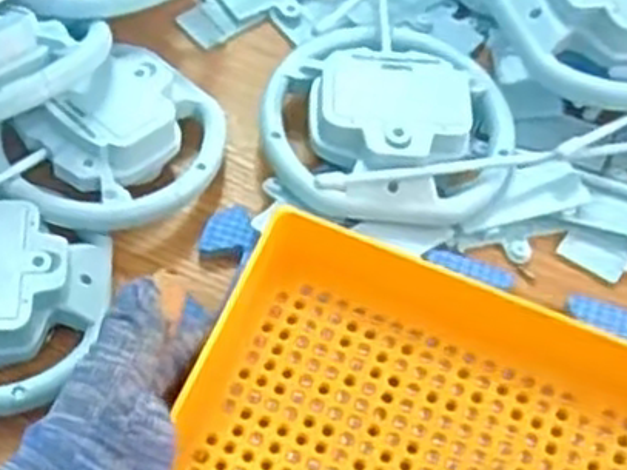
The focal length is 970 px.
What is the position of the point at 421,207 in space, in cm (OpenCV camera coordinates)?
(4.2, -1.1, 41.3)

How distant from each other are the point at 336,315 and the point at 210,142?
9.9 centimetres

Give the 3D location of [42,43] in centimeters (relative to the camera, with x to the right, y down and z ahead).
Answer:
(-11.2, -8.0, 39.0)

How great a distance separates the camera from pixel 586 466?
13.98 inches

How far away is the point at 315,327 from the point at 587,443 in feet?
0.329

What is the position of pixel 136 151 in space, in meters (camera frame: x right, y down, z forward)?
(-0.074, -0.035, 0.397)

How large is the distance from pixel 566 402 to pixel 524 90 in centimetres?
16.8

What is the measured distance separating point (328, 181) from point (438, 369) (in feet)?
0.278

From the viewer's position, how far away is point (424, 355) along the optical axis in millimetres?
369

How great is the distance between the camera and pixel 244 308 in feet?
1.217

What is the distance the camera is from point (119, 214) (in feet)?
1.276

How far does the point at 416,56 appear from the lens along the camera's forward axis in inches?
16.94

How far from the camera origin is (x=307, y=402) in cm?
35.3

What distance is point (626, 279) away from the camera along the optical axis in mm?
423

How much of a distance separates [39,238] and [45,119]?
2.32 inches

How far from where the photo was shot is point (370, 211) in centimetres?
40.8

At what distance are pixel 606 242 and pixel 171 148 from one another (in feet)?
0.599

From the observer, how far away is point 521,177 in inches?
17.07
